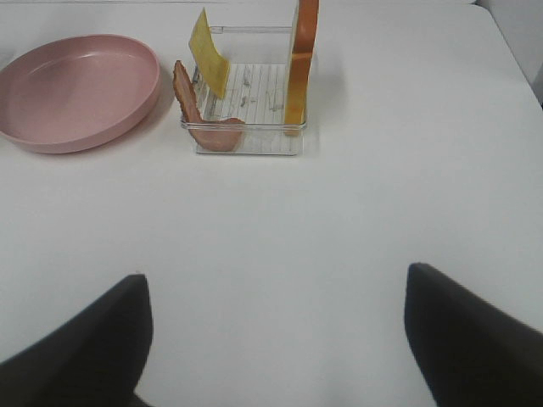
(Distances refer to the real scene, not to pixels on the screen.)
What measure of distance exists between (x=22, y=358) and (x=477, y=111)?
0.532m

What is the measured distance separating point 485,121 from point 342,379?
342 millimetres

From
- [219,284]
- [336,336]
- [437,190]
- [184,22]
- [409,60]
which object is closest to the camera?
[336,336]

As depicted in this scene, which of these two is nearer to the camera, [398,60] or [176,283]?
[176,283]

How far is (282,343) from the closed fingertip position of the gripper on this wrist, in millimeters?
237

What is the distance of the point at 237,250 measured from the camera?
39.3 centimetres

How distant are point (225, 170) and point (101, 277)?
0.162 meters

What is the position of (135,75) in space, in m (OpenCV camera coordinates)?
(-0.176, -0.145, 0.552)

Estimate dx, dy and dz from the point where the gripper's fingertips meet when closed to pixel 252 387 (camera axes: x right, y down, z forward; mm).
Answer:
(-14, 118, 198)

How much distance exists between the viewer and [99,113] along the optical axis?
512 millimetres

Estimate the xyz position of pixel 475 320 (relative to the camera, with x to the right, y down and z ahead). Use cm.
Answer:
(4.1, 2.7, 8.6)

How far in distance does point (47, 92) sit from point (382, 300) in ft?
1.534

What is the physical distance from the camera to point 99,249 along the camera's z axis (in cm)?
39.8

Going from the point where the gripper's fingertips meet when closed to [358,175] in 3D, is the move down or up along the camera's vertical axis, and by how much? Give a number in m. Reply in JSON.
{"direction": "up", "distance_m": 0.044}

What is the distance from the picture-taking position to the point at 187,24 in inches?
25.19

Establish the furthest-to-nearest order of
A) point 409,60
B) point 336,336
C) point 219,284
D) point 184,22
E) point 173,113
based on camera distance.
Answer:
1. point 184,22
2. point 409,60
3. point 173,113
4. point 219,284
5. point 336,336

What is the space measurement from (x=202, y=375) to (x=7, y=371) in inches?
10.85

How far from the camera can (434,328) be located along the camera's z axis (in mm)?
102

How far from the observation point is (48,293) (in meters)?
0.371

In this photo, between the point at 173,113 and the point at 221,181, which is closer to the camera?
the point at 221,181

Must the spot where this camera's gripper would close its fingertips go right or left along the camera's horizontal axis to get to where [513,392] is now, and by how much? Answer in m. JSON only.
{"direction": "right", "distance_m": 0.040}

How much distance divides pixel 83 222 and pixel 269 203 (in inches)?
7.21

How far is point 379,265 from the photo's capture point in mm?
379

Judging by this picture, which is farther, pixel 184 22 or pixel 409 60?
pixel 184 22

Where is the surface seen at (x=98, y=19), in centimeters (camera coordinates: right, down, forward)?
(-26.1, -25.5, 64.9)

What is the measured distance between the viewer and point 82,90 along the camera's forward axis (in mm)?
541

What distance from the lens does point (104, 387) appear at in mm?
91
